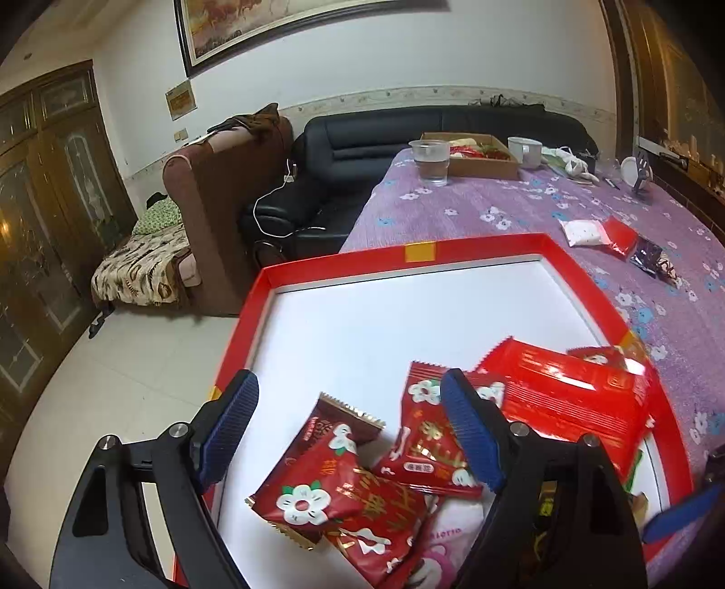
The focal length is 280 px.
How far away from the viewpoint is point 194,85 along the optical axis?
4.713ft

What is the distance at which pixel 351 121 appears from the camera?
1.368 m

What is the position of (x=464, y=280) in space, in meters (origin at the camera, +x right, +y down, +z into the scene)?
(0.095, -0.014, 0.215)

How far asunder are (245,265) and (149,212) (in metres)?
1.408

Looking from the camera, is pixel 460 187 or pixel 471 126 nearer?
pixel 460 187

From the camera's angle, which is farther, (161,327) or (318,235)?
(161,327)

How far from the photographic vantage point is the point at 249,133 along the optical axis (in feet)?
3.828

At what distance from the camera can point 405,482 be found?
95 millimetres

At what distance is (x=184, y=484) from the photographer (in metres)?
0.048

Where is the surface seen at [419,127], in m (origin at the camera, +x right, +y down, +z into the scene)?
(0.380, -0.912, 1.270)

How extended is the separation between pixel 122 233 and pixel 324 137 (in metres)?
2.315

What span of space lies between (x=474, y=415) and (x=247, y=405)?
80 mm

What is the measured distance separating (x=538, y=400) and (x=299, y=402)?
13.0 centimetres

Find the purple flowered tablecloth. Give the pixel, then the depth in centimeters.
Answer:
[521,212], 31.6 centimeters

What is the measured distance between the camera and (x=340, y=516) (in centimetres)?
6.8

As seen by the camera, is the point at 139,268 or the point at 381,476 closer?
the point at 381,476

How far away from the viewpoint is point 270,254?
129.0 centimetres

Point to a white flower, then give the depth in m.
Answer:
[304,504], 0.072 m

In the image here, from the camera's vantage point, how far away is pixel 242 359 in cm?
17.0
